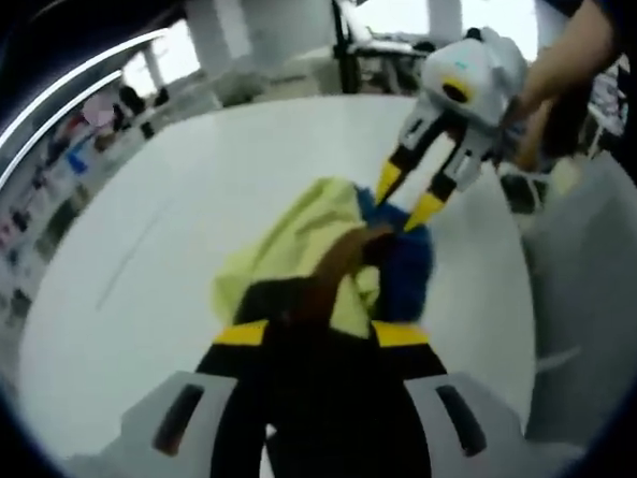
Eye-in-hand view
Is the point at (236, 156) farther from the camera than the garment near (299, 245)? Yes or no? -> yes
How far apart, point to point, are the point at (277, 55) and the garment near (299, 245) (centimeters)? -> 506.5 centimeters
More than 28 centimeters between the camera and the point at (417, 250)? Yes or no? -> no
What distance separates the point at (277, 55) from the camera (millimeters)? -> 3499 millimeters
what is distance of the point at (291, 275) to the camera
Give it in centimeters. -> 14.9 centimeters
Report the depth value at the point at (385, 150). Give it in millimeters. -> 348 millimeters
